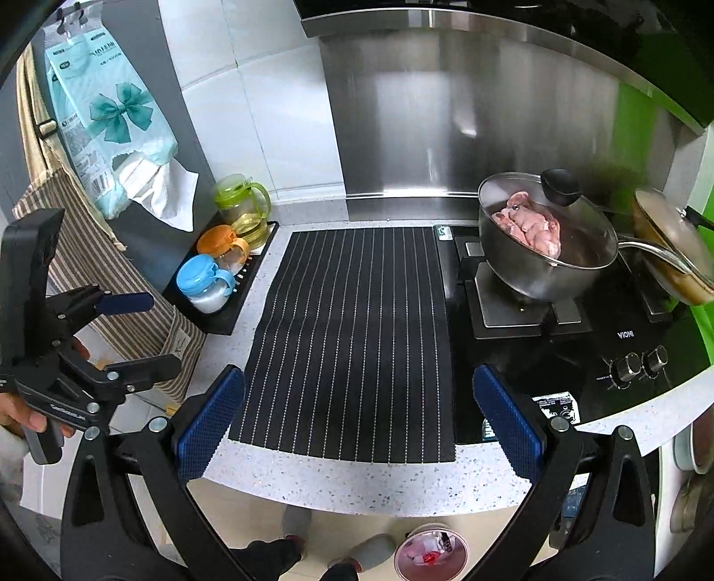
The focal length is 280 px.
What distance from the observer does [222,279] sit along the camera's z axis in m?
0.459

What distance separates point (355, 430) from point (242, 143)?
0.550 m

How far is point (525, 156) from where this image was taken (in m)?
0.424

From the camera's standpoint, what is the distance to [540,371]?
12.34 inches

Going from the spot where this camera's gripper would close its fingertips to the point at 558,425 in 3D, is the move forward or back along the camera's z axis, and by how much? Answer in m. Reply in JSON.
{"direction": "back", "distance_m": 0.068}

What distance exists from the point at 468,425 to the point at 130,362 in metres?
0.349

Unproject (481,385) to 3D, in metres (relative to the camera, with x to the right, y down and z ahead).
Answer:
(0.052, 0.040, 0.101)

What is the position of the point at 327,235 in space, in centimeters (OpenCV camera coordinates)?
(-6.0, -11.3, 57.0)

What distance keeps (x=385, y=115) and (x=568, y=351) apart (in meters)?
0.495

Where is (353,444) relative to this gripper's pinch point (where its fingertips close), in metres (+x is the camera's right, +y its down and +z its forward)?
(-0.004, 0.155, 0.174)

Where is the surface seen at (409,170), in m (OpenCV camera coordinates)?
(0.104, -0.232, 0.496)

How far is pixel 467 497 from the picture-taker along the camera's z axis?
23.6 centimetres

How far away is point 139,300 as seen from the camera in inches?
7.64

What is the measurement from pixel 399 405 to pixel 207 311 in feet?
1.217

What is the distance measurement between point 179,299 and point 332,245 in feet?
1.062

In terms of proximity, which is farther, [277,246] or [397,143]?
[277,246]

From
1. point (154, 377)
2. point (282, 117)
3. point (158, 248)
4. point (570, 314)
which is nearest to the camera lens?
point (154, 377)

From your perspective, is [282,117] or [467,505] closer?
[467,505]

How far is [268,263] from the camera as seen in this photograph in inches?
21.15

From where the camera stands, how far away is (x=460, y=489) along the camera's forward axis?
246mm

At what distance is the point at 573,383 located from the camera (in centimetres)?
28.8

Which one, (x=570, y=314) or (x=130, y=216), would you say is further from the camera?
(x=570, y=314)

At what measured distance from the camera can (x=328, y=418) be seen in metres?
0.328

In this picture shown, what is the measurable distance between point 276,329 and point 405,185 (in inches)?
14.54

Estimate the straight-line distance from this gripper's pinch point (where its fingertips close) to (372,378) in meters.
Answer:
0.245

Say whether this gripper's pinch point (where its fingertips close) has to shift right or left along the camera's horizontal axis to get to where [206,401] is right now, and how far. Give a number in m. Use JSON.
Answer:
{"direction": "left", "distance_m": 0.054}

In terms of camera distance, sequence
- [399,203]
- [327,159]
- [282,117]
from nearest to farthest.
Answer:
[282,117]
[327,159]
[399,203]
